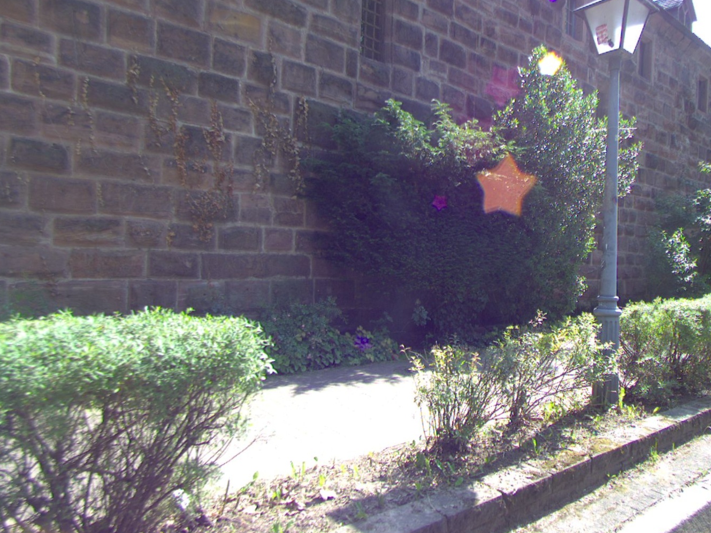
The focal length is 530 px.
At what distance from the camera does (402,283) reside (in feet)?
27.8

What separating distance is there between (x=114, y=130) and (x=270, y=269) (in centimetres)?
264

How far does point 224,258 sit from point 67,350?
2489 millimetres

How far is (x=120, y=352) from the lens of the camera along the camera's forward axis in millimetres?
5662

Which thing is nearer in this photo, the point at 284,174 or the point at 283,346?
the point at 283,346

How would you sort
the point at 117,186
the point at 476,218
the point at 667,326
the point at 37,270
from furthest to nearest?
1. the point at 476,218
2. the point at 117,186
3. the point at 37,270
4. the point at 667,326

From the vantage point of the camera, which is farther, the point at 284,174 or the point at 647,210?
the point at 647,210

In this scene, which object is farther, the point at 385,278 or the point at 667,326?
the point at 385,278

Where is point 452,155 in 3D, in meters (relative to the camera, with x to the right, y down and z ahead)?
(1.38, -1.51, 7.43)

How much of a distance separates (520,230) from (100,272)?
6285 millimetres

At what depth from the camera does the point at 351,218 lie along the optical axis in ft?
26.8

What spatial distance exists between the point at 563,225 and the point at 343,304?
4.19m

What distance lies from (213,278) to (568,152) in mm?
6251

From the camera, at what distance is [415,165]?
26.2 feet

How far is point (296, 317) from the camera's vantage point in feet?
22.6

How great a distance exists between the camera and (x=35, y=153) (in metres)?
6.17

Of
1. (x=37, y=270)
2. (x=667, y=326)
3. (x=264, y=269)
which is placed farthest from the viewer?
(x=264, y=269)

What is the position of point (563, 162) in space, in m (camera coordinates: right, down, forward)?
(3.52, -1.70, 8.73)

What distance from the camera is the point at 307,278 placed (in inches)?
330

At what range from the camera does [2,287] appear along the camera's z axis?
609 cm

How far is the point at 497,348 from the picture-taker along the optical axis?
27.1 feet

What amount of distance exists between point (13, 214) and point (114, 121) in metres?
1.52

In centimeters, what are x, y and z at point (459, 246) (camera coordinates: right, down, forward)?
(160, -30, 805)
